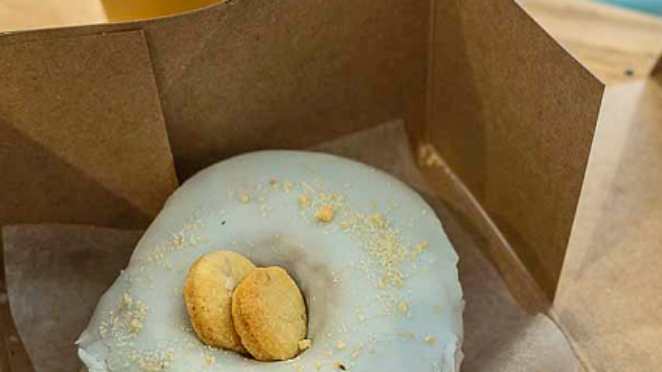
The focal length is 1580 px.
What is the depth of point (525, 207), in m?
0.390
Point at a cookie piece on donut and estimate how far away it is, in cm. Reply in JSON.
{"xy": [215, 298], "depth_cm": 35.9}
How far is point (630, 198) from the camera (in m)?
0.409
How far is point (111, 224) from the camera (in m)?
0.394
